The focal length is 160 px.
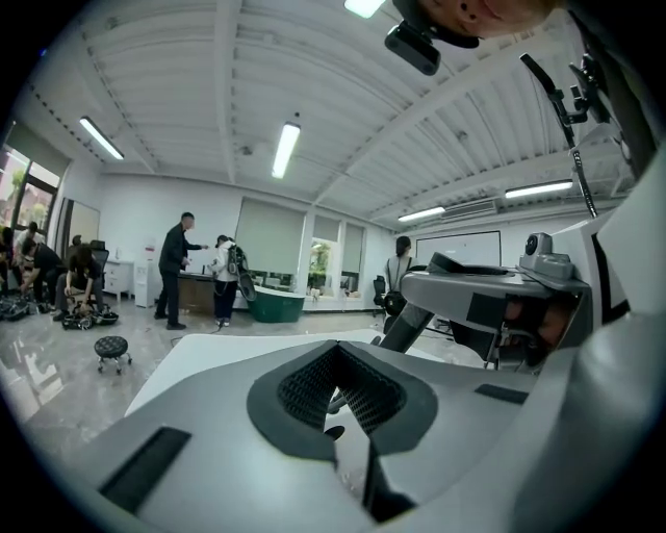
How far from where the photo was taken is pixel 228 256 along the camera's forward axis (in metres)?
2.131

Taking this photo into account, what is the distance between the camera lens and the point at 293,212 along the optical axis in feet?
12.497

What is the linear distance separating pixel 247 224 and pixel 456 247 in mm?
4013

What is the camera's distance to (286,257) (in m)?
3.779

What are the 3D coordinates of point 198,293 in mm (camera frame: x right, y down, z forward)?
(-2479, 507, 2286)

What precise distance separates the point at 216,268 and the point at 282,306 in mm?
1363

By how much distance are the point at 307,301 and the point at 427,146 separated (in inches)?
152.49

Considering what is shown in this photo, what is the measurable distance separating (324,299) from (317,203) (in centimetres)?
244.6

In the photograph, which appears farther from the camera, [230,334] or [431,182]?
[431,182]

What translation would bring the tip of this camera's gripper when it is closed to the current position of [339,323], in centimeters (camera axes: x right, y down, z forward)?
(7.9, 124.5, 326.8)

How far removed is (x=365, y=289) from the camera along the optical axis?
4.674 meters

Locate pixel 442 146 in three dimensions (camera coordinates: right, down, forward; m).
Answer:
(1.491, -1.660, 1.632)

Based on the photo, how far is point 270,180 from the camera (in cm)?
309.2

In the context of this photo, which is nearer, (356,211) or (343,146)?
(343,146)

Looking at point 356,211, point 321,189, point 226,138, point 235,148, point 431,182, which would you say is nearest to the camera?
point 226,138

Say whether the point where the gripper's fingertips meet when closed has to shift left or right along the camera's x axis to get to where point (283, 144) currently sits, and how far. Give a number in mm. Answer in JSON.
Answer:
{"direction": "left", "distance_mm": 660}

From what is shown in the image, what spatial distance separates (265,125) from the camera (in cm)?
161.2

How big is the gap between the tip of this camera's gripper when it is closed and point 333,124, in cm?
240.2

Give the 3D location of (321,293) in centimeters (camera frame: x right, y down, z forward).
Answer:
(-39.8, 75.5, 417.4)

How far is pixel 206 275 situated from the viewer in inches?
97.40

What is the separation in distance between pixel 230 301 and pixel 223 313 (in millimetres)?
244

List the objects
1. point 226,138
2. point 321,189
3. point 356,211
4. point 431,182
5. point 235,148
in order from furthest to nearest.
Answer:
1. point 356,211
2. point 321,189
3. point 431,182
4. point 235,148
5. point 226,138

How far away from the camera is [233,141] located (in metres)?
1.806

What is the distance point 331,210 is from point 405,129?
299.6cm

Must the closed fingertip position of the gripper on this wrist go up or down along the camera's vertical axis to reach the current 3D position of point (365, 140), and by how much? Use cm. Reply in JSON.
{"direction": "up", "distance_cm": 180.7}

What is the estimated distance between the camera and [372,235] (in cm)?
480.2

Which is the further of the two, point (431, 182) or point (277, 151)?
point (431, 182)
